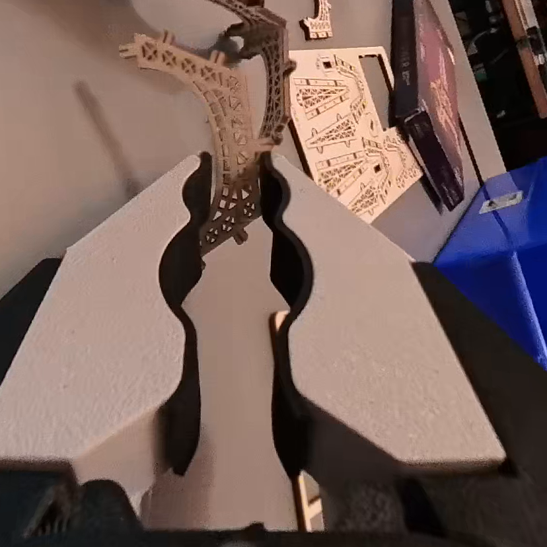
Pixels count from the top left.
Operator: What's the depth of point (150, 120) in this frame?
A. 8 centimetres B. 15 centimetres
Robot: B. 15 centimetres
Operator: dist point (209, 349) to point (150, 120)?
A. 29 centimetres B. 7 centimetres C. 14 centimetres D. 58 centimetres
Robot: B. 7 centimetres
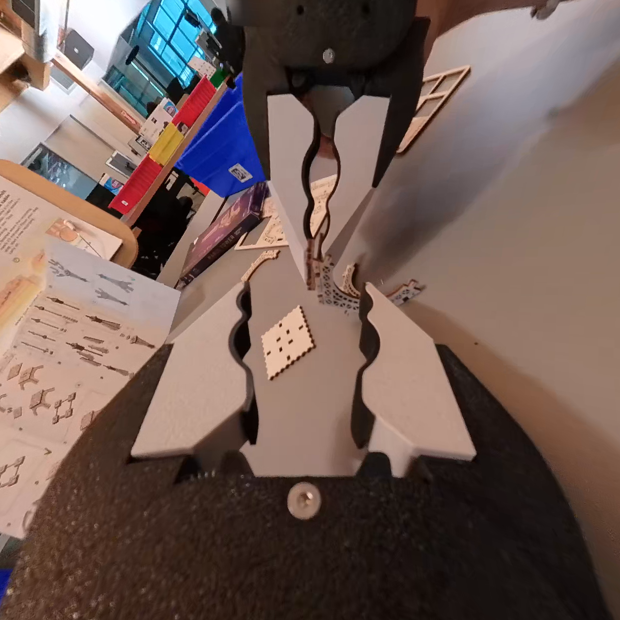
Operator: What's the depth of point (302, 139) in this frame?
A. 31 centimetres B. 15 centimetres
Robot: B. 15 centimetres
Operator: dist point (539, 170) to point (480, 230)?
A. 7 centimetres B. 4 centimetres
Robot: B. 4 centimetres
